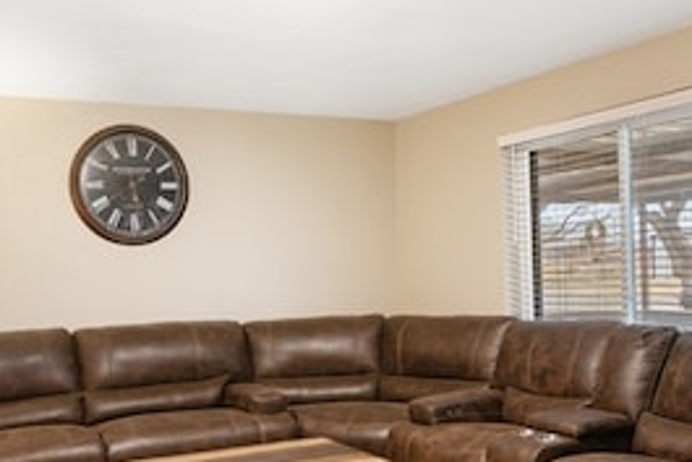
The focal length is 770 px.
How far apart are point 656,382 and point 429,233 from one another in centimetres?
227

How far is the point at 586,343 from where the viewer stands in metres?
3.76

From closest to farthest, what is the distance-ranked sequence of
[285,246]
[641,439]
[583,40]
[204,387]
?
[641,439]
[583,40]
[204,387]
[285,246]

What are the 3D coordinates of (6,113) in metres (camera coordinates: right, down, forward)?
(-1.99, -0.67, 4.54)

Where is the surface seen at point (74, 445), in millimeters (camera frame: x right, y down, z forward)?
(-1336, 1058, 3677)

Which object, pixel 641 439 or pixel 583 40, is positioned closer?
pixel 641 439

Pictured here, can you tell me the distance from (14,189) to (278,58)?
1.81 meters

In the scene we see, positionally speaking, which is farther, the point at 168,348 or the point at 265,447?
the point at 168,348

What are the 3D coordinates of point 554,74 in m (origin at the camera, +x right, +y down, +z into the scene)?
(1.15, -0.85, 4.39)

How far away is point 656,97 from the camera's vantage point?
377 cm

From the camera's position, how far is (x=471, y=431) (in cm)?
358

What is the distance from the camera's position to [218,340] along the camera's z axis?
189 inches

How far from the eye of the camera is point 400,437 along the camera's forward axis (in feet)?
12.5

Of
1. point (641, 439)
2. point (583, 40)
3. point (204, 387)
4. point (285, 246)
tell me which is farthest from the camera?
point (285, 246)

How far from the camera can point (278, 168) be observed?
17.6ft

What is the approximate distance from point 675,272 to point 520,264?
40.3 inches

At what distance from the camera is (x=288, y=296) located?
17.6 ft

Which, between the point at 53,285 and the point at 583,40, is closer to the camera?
the point at 583,40

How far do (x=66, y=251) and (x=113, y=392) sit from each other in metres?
0.94

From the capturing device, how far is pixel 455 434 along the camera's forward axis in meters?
3.57

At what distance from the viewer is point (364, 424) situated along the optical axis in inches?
161

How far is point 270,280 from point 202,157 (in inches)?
37.2

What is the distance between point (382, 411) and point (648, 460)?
5.42 feet
